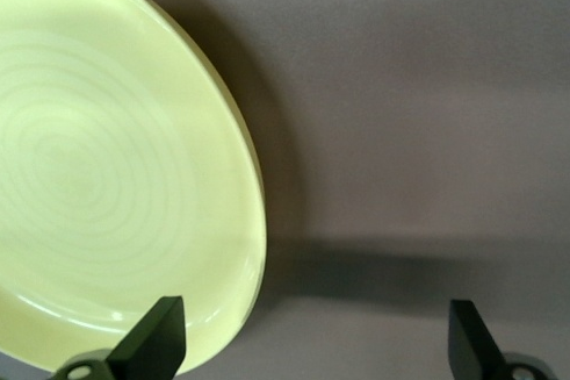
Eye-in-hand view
> need the TCP aimed at the yellow plate @ (120,194), camera frame up or down? Return JSON.
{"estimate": "up"}
> Sideways, where's the yellow plate @ (120,194) compared to the fingertips (inches)? Return JSON. Positive means right.
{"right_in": -3.1}
> If we only count the gripper's forward direction, how far is the yellow plate @ (120,194) from the fingertips (inches)? Return JSON.
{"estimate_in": 0.6}
